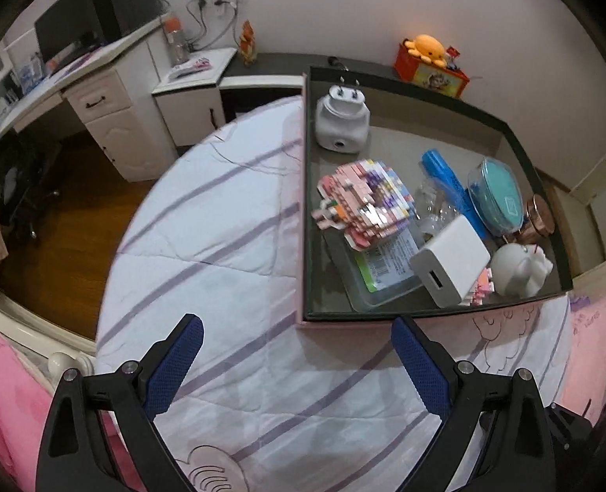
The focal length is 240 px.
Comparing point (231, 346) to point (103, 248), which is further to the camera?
point (103, 248)

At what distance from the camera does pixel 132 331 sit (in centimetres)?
13.9

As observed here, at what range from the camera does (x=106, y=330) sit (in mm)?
136

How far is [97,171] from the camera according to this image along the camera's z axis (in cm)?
105.4

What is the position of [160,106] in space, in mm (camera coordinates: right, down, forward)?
(-603, -603, 773)

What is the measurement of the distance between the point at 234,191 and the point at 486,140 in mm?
332

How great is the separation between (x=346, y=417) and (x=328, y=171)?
7.61 inches

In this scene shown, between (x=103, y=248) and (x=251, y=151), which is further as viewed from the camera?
(x=103, y=248)

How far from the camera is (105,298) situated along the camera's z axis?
0.149 metres

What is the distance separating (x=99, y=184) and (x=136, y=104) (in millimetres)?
717

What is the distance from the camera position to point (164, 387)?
2.56 inches

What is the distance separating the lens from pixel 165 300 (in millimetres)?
152

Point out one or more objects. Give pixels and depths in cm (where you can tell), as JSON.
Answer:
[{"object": "pink block model", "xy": [363, 202], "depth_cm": 12.7}, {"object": "teal-lidded container", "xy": [497, 194], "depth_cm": 15.4}, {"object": "white charger", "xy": [449, 261], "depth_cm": 11.8}, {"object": "white plug adapter", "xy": [342, 120], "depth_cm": 18.0}, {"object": "white desk", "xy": [104, 96]}]

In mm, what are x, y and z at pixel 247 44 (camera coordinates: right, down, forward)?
(-224, -847, 728)

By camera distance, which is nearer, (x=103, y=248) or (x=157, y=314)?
(x=157, y=314)

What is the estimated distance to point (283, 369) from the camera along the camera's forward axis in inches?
5.59

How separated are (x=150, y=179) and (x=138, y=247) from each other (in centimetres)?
112.9

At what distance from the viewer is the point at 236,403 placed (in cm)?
12.9
